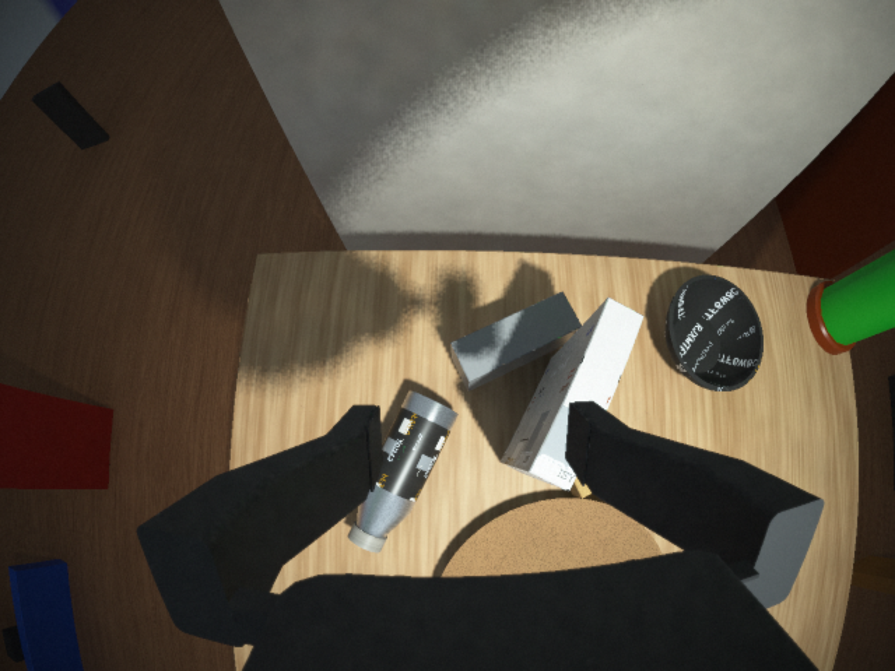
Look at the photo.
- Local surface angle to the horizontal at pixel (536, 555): 0°
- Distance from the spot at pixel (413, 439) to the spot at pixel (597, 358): 16.0 centimeters
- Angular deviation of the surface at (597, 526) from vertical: 63°
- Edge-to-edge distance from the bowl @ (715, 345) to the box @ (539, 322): 8.1 centimeters
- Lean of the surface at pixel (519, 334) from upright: 90°
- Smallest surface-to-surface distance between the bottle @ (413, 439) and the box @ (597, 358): 4.8 centimeters
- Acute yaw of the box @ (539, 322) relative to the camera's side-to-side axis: 25°
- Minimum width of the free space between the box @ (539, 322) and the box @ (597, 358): 0.5 centimeters
